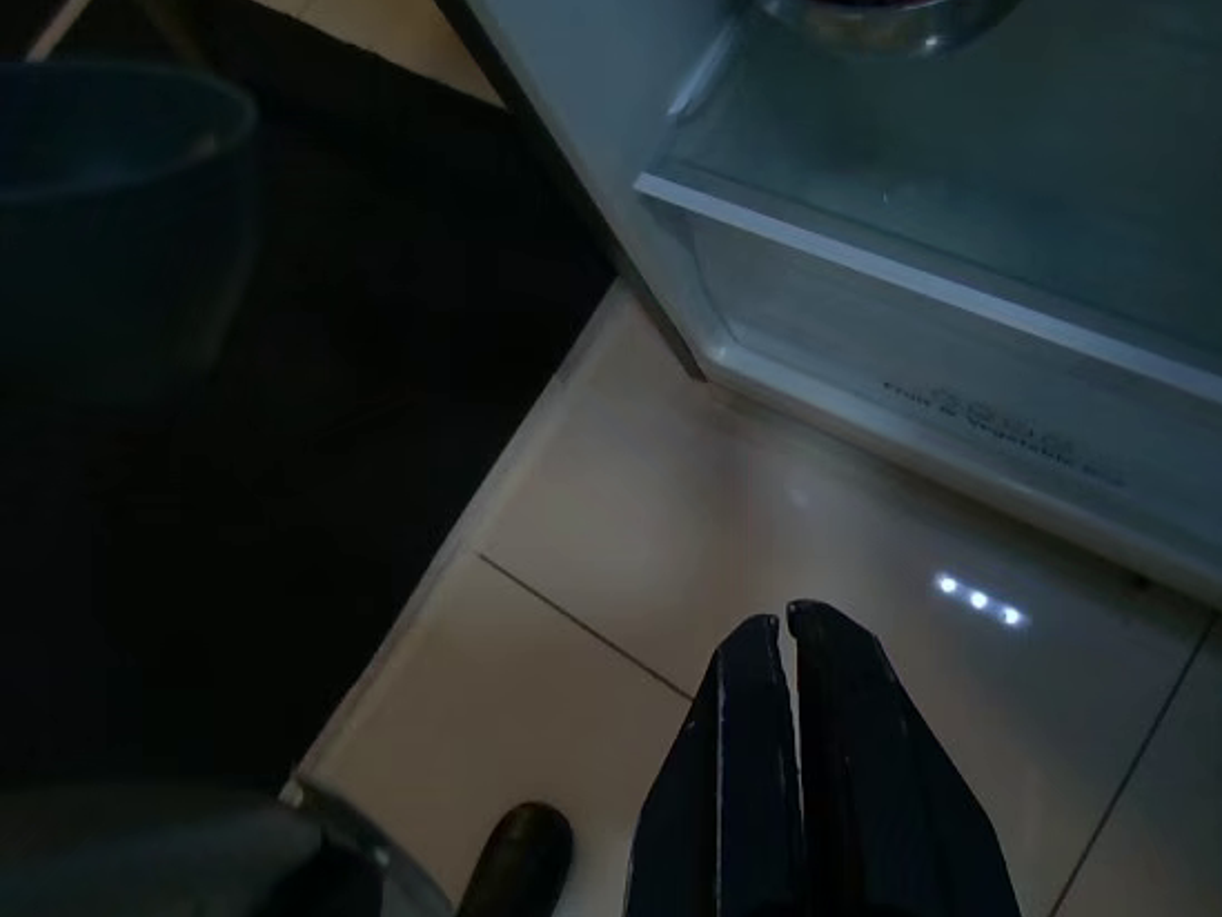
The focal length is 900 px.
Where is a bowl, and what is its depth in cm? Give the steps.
Position in the image: (938, 23)
Opposite edges: (757, 6), (1016, 6)
Span in pixels = 1016 − 757 = 259 px
Actual span ≈ 12.8 cm
Depth = focal length × actual span / span in pixels = 900 × 12.8 / 259 = 44.5 cm
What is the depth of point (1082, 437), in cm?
52.1
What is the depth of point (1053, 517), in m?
0.623
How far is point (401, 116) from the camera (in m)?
0.953
